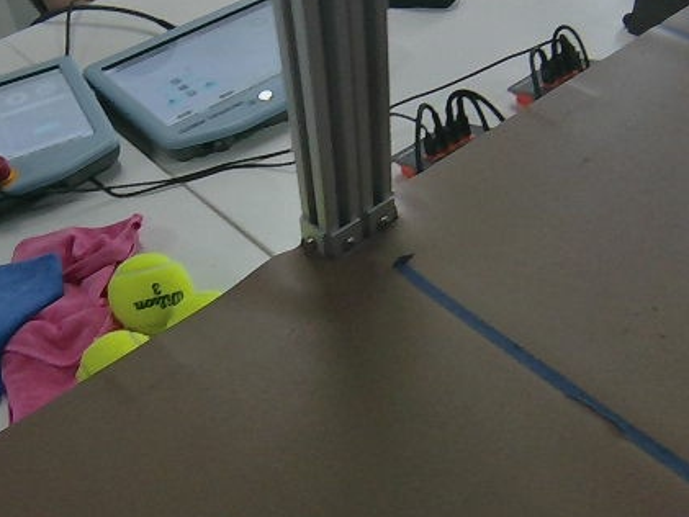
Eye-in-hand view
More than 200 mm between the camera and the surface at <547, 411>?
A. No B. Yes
B. Yes
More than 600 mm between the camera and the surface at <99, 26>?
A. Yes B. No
A. Yes
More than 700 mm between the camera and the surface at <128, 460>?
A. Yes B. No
B. No
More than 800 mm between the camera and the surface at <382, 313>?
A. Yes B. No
B. No
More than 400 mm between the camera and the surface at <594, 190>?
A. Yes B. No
A. Yes
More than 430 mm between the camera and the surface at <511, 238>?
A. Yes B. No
A. Yes
